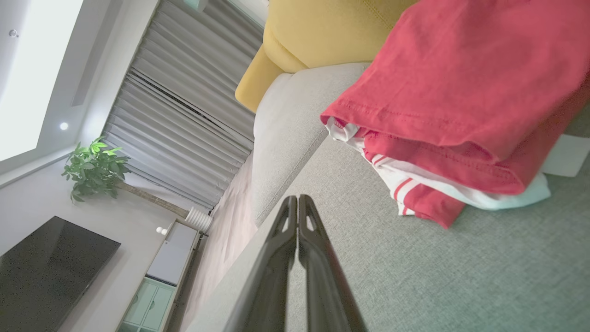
camera depth of the TV seen at 42,272: 1.8 metres
point 242,193 z distance from camera: 2.6 metres
point 115,38 vs the garment seen at 451,101 closest: the garment seen at 451,101
depth reading for point 113,115: 3.2 metres
point 244,140 vs point 550,213 closest: point 550,213
sensor-to-point 357,260 distance: 0.2 metres
camera range to point 143,145: 3.5 metres
spatial distance the TV seen at 42,272 to the garment seen at 451,101: 2.9 metres
